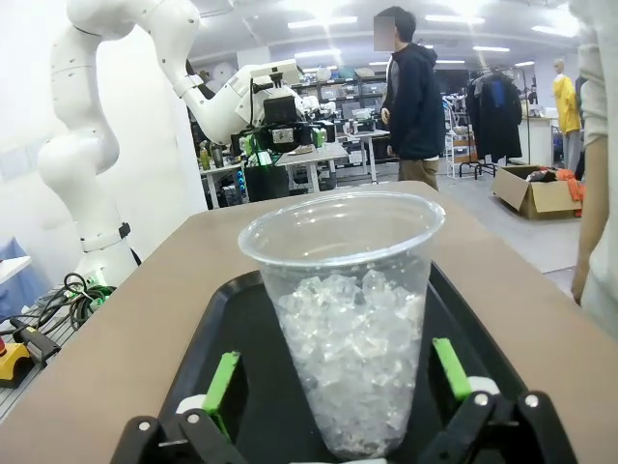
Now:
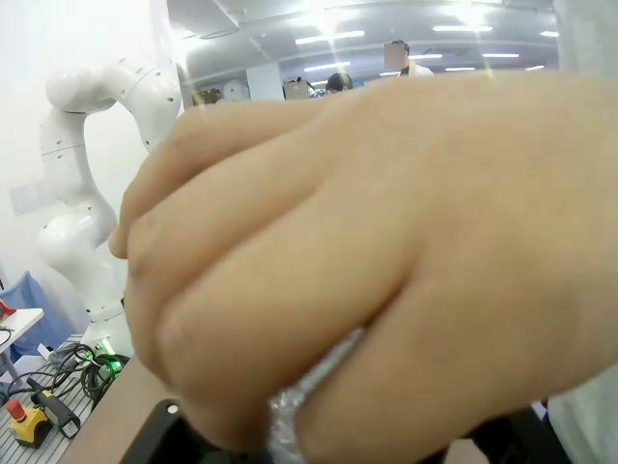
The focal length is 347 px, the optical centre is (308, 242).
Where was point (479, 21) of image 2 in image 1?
[473, 12]
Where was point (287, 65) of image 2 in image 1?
[277, 49]
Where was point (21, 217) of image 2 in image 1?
[10, 182]
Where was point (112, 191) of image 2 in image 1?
hidden
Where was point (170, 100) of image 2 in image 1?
[190, 21]
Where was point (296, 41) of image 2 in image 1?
[289, 24]
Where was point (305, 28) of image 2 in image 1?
[299, 11]
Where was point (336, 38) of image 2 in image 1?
[329, 23]
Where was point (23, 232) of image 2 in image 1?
[11, 198]
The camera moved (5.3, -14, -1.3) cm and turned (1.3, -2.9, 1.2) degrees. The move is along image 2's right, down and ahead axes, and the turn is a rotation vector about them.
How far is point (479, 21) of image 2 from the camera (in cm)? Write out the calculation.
In image 1: (473, 12)
Lens distortion: too large to triangulate
Depth by eye: about 408.4 cm
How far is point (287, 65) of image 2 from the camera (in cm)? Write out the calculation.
In image 1: (277, 49)
Lens distortion: too large to triangulate
Depth by eye: about 528.0 cm
